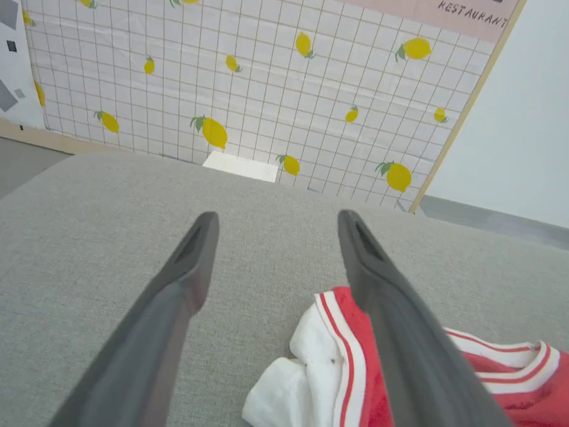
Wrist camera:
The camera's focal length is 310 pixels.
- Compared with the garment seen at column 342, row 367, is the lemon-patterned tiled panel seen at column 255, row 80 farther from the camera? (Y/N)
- Y
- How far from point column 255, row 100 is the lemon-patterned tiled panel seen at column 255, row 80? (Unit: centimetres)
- 5.4 centimeters
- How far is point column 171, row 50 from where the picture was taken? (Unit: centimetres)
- 77.8 centimeters
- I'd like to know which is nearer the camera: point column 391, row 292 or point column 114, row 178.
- point column 391, row 292
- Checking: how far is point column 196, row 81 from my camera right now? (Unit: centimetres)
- 82.1 centimeters
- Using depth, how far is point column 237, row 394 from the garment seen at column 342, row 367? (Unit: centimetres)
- 7.2 centimeters
